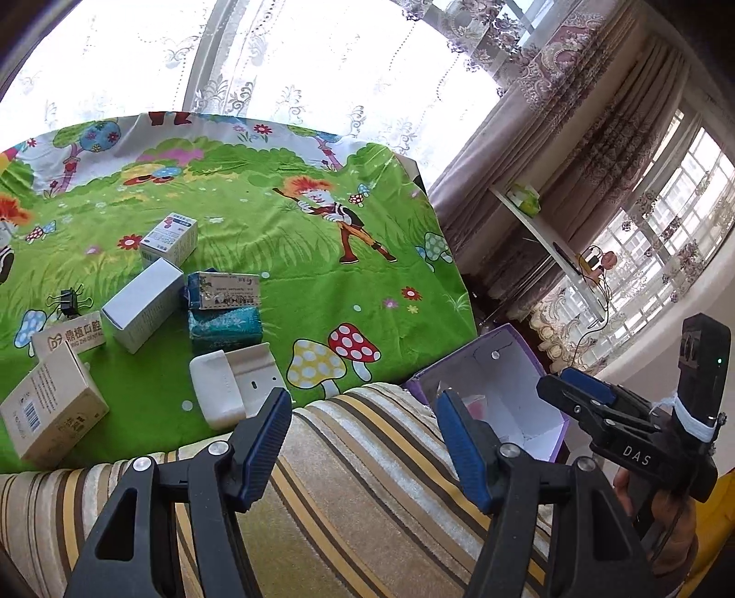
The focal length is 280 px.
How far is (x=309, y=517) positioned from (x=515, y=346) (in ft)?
1.658

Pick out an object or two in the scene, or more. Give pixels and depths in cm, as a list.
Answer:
- white plastic case [234, 384]: 20.9 cm
- small cartons [142, 310]: 18.7 cm
- green cartoon-print desk [321, 285]: 35.2 cm
- purple cardboard box [528, 363]: 48.6 cm

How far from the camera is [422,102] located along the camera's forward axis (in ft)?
2.364

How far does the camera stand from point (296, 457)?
0.517 ft

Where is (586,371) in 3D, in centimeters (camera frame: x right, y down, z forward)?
(138.0, 32.7, 131.7)

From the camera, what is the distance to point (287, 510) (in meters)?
0.122

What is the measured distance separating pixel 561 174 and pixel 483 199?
0.682 meters

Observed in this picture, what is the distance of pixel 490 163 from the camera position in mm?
842

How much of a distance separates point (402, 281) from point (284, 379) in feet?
0.818

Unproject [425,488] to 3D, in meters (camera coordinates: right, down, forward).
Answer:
(0.040, 0.107, 0.152)

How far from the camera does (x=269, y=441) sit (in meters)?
0.087

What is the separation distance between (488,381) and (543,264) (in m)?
0.911

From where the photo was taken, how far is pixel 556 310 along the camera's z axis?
1488mm

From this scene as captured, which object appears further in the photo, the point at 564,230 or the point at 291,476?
the point at 564,230

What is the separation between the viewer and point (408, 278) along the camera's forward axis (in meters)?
0.445

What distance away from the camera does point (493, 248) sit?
1609 mm

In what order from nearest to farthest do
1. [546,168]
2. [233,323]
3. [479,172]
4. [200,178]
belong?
[233,323]
[200,178]
[479,172]
[546,168]

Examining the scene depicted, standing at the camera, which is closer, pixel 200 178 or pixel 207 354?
pixel 207 354
